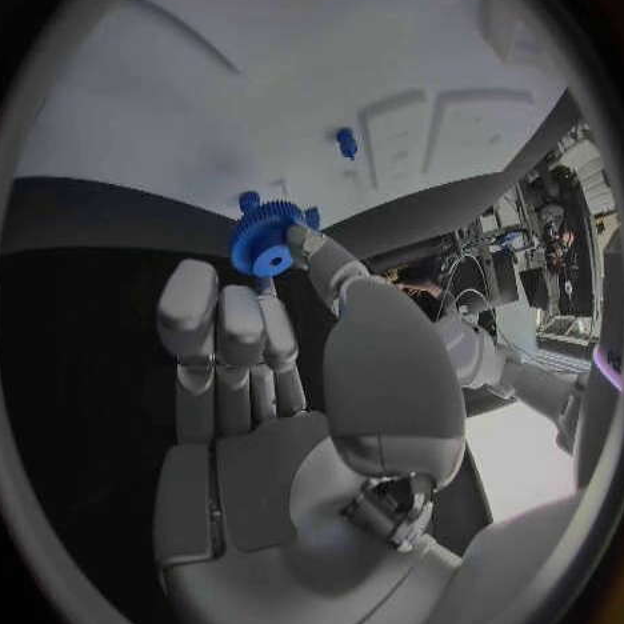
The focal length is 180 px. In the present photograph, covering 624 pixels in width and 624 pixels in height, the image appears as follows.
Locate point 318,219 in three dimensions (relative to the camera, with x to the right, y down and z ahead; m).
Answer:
(0.008, -0.098, 0.226)

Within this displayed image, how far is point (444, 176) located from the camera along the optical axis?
18.2cm

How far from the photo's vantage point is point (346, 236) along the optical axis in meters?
0.39

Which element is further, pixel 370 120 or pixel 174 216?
pixel 174 216

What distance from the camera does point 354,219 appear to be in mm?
314

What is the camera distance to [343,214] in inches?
10.45

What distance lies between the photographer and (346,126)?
110mm

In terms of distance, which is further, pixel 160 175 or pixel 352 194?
pixel 352 194

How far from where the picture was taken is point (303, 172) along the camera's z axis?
155mm

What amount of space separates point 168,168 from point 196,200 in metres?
0.05

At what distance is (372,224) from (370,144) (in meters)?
0.25

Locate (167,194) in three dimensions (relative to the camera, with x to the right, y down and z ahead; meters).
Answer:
(-0.126, -0.083, 0.113)

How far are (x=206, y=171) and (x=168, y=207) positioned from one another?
0.06 meters

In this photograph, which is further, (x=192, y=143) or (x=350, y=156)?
(x=350, y=156)

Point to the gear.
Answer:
(268, 239)

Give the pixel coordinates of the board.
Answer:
(194,111)

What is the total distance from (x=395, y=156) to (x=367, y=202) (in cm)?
9.8

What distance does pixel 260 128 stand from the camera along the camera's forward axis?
0.10 metres

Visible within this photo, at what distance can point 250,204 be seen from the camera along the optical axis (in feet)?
0.51
